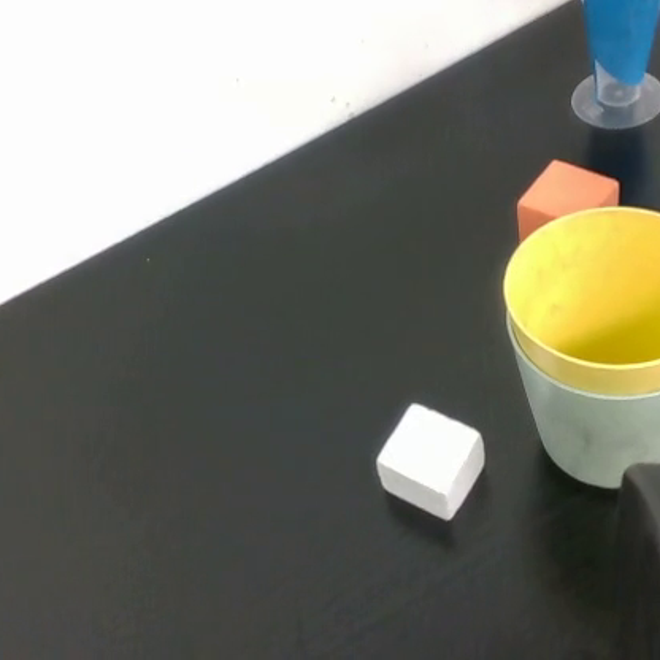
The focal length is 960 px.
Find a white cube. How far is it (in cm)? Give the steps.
Location: (432, 460)
Opposite edges: (389, 440), (473, 481)
Apparent span = sqrt((473 - 389)**2 + (481 - 440)**2) = 93 px
Physical span ~ 4.1 cm
Depth = focal length * physical span / apparent span = 960 * 4.1 / 93 = 42.3 cm
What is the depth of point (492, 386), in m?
0.476
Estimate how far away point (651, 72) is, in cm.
62.2
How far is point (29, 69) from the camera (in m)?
0.513
